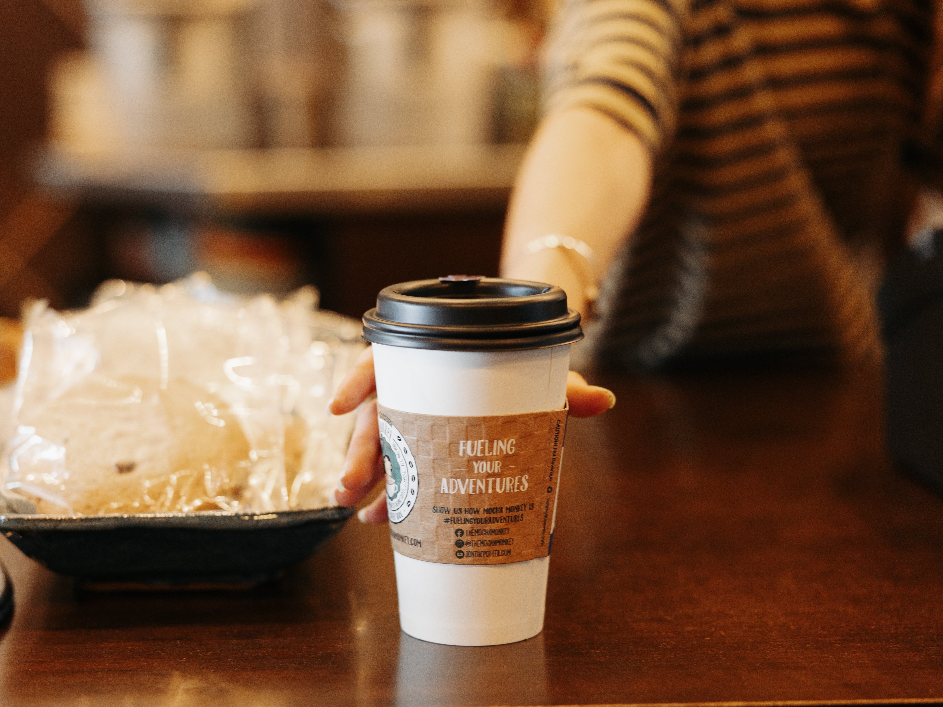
What's the actual width across the white paper coffee cup? Use centimeters. Reply in plain English.
Around 8 centimeters across.
I want to know how far the black serving platter at (173, 545) is from the camera. Use centimeters. Reply in plain English.
Looks like 69 centimeters.
longest dimension the white paper coffee cup
Use centimeters. Reply in plain English.
I'd say 16 centimeters.
longest dimension the black plastic cup lid
Use centimeters. Reply in plain English.
My estimate is 9 centimeters.
What is the true 3D distance from the black serving platter at (173, 545) to the white paper coffee cup at (469, 410)? Use centimeters. Reply in plain English.
The distance is about 16 centimeters.
